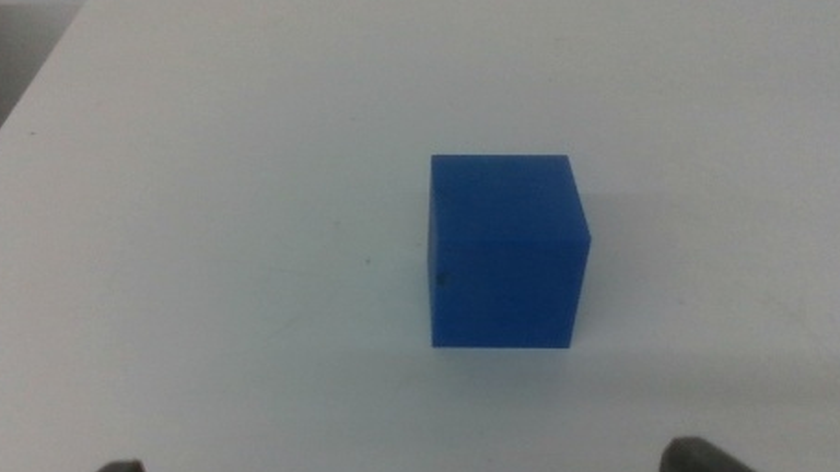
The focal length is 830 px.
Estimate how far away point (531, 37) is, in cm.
47.1
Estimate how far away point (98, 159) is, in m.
0.382
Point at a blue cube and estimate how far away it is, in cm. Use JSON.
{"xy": [509, 231], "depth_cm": 25.8}
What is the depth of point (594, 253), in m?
0.328
